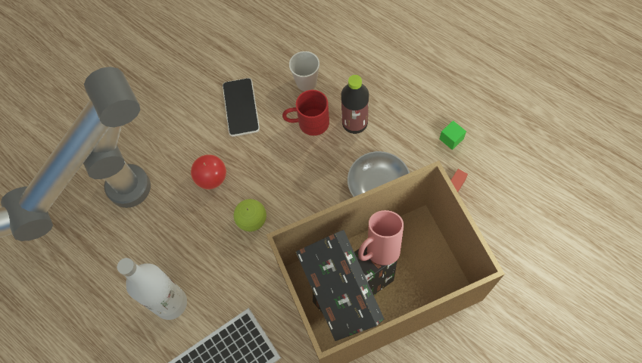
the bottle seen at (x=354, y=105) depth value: 143 cm.
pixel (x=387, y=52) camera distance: 164 cm.
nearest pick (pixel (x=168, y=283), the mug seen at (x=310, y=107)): Pixel (x=168, y=283).
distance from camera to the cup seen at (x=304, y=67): 160 cm.
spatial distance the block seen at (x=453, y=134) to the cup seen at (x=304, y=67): 42 cm.
